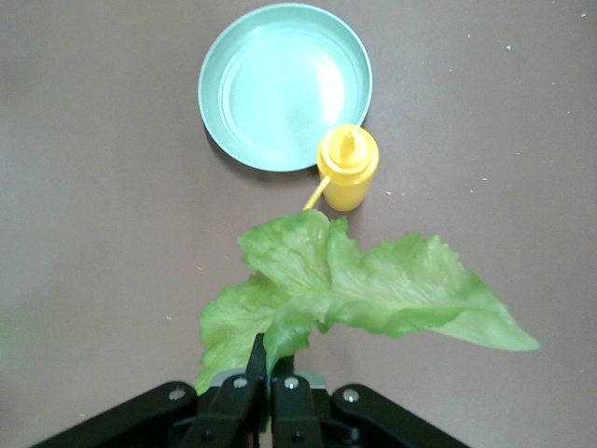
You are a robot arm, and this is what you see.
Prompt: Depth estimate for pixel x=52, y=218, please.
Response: Pixel x=52, y=218 sits about 448 mm away.

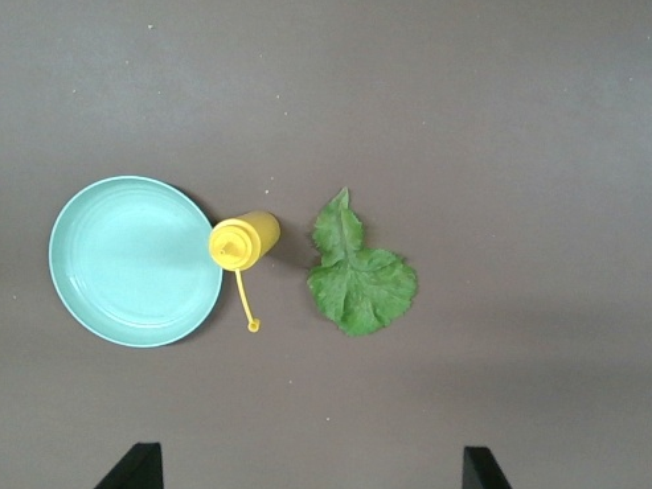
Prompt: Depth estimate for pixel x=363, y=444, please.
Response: Pixel x=363, y=444 sits about 637 mm away.

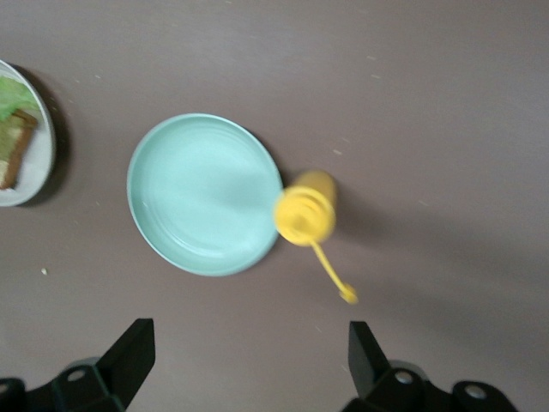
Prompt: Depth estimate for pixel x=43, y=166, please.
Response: Pixel x=43, y=166 sits about 449 mm away.

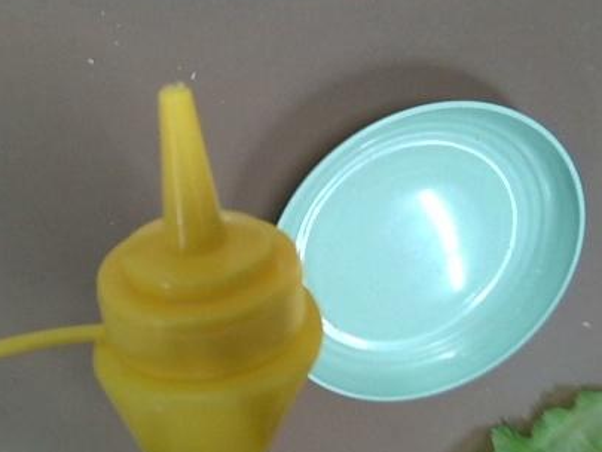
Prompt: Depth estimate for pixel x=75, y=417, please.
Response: Pixel x=75, y=417 sits about 360 mm away.

